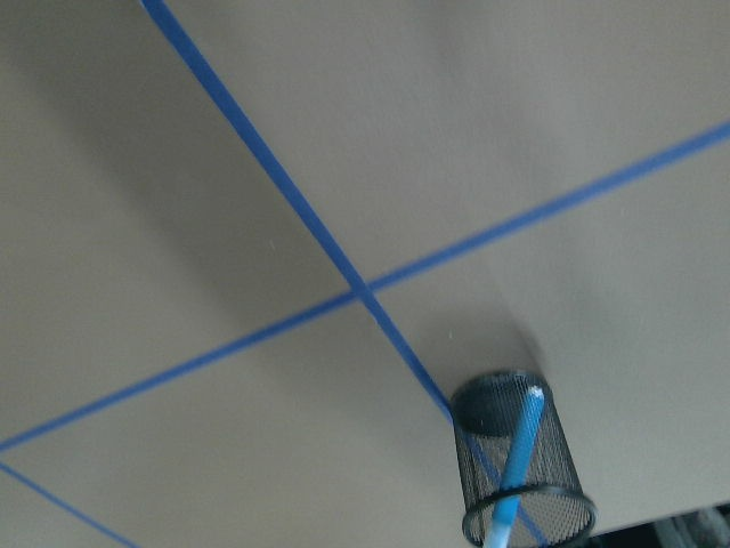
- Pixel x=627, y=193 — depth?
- 33.3cm
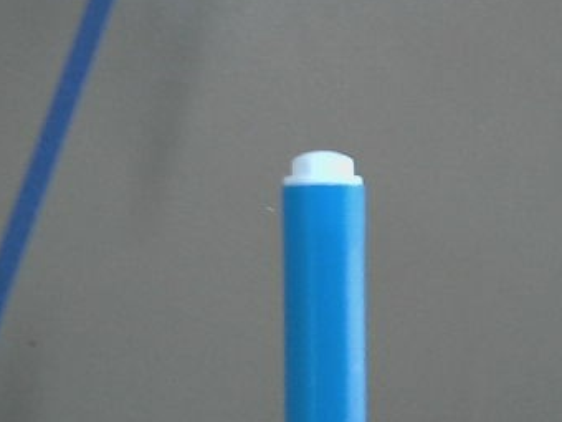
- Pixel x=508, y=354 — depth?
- 40.1cm
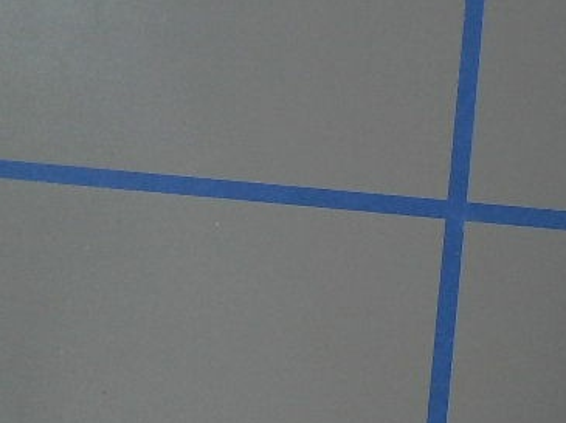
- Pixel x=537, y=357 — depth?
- 34.8cm
